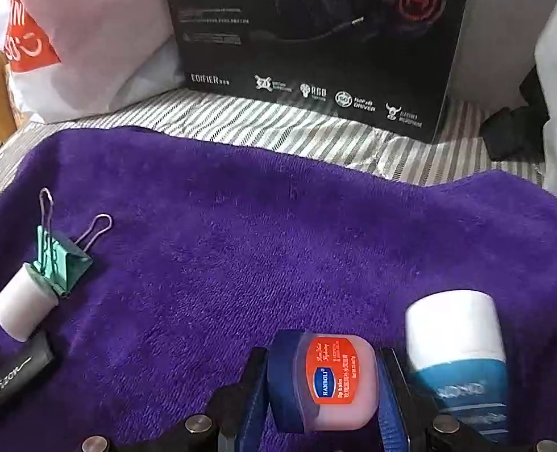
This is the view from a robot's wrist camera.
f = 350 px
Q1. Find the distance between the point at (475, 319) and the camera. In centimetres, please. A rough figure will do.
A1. About 10 cm.

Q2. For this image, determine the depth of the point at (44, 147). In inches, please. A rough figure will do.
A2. It's 8 in away.

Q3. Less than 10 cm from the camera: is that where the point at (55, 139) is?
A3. No

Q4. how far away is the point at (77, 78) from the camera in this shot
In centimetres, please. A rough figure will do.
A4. Approximately 24 cm.

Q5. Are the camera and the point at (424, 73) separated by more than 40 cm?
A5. No

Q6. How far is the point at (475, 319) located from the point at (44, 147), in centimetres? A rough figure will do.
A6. Best guess: 28 cm.

